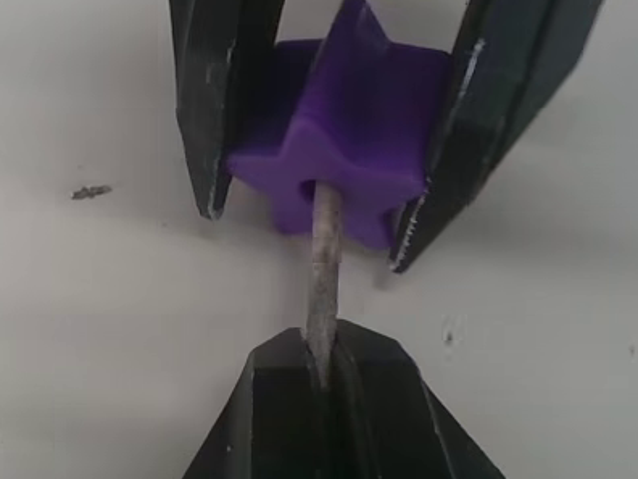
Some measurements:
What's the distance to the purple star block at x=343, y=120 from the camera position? Looks like 0.099m.
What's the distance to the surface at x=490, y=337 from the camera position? Looks like 0.113m.
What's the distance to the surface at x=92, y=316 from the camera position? Looks like 0.105m.
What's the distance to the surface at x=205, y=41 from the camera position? Looks like 0.093m.
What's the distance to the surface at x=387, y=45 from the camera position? Looks like 0.110m.
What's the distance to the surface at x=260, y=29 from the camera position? Looks like 0.101m.
